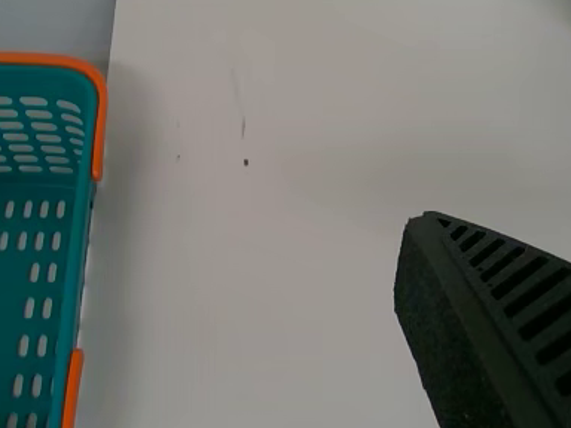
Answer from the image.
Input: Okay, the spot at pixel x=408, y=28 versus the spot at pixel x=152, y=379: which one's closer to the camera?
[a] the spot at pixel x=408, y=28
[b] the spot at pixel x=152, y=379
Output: [b]
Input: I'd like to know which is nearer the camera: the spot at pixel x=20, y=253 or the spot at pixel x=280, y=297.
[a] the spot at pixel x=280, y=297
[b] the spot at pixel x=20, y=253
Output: [a]
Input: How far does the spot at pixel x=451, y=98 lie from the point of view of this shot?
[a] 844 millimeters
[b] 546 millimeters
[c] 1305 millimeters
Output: [b]
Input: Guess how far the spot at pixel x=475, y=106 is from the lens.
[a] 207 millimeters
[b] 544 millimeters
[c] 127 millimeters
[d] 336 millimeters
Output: [b]
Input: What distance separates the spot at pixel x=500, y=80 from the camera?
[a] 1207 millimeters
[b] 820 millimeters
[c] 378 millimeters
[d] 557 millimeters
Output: [d]
